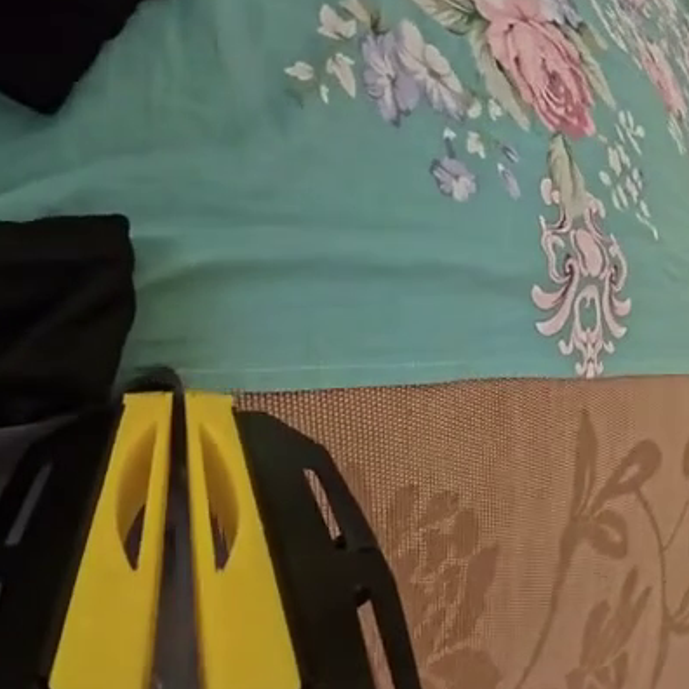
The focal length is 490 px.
[request] Can you tell how far the spot at (517, 679) is from the camera in m? Tell me briefly.
[reply] Roughly 0.285 m.
[request] Tell me whether the spot at (46, 293) is closer to the camera than the spot at (411, 221).
[reply] Yes.
[request] Depth reading at the spot at (397, 308) in m? Tell me briefly.
[reply] 0.228 m.
